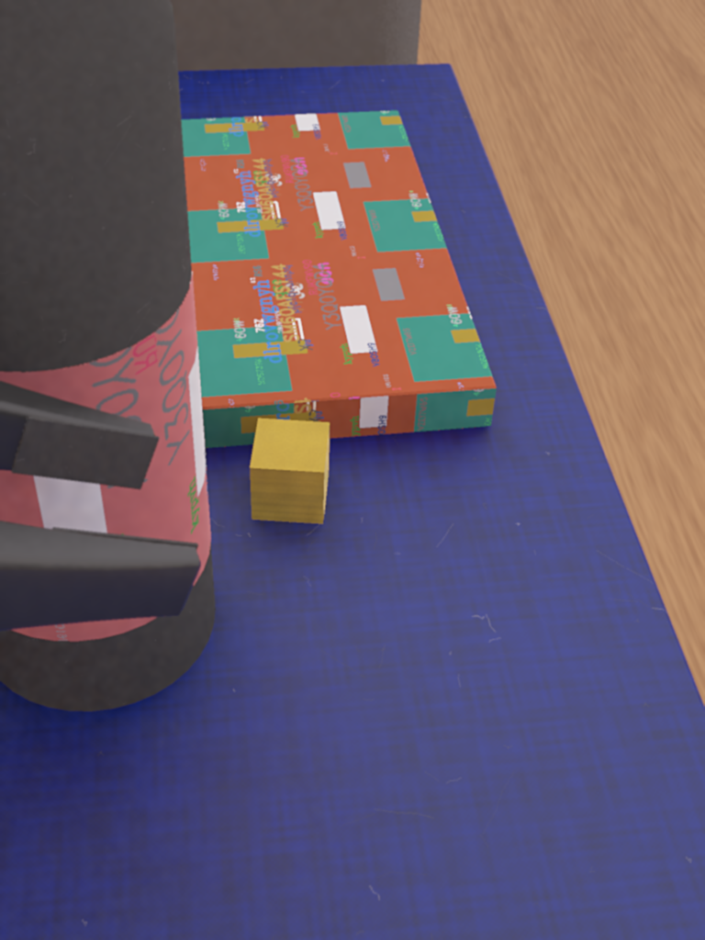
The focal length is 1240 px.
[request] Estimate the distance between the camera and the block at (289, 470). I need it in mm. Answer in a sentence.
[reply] By my estimate, the block at (289, 470) is 489 mm from the camera.
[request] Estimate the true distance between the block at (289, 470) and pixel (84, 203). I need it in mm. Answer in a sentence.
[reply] The segment joining the block at (289, 470) and pixel (84, 203) has a length of 200 mm.
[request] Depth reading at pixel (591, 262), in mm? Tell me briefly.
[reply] Pixel (591, 262) appears at a camera distance of 1804 mm.
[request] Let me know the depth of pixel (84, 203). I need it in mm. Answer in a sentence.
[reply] The distance between the camera and pixel (84, 203) comes out to 304 mm.
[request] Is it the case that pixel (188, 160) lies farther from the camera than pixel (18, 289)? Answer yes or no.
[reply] yes
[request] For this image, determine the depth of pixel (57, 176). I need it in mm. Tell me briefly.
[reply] Along the camera's viewing axis, pixel (57, 176) is 295 mm out.
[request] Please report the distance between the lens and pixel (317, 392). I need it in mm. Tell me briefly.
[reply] Pixel (317, 392) has a depth from the camera of 532 mm.
